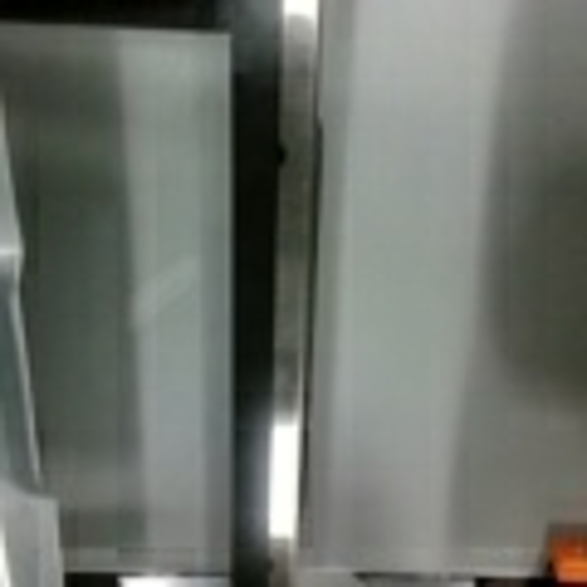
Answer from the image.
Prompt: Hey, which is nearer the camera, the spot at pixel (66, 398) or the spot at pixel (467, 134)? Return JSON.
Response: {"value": "spot at pixel (467, 134)"}

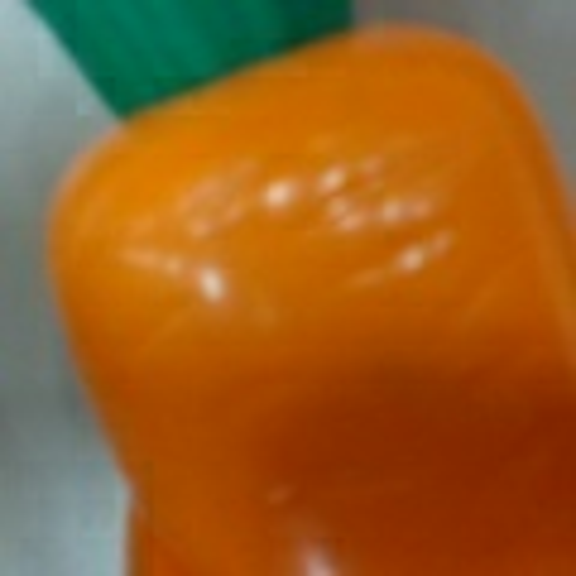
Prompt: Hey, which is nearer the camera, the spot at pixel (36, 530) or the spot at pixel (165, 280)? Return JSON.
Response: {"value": "spot at pixel (165, 280)"}

